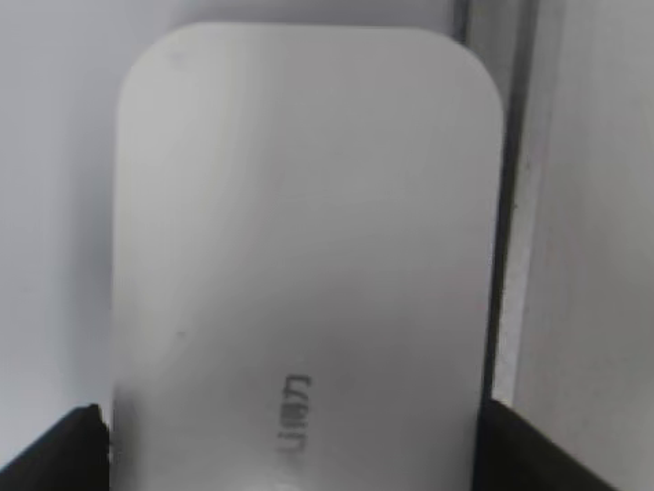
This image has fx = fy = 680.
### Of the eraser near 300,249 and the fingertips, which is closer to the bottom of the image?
the fingertips

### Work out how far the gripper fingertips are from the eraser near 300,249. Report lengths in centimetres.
3.7 centimetres

